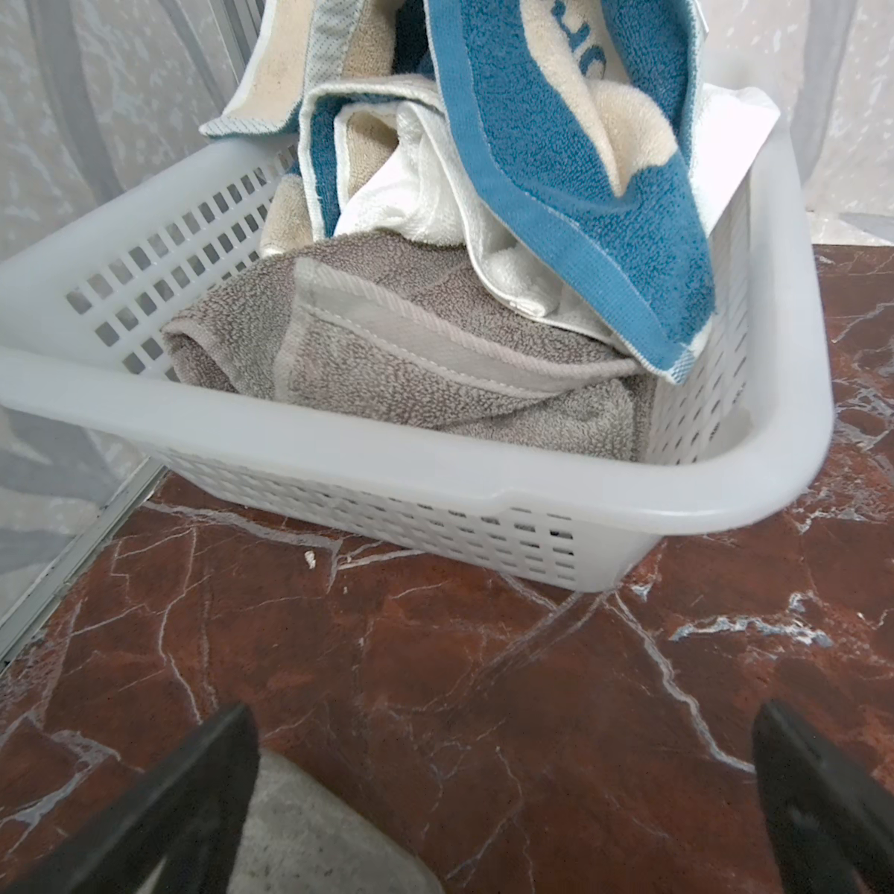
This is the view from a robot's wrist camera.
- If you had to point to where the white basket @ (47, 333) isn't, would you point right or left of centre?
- right
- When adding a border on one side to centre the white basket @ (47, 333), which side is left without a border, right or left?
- right
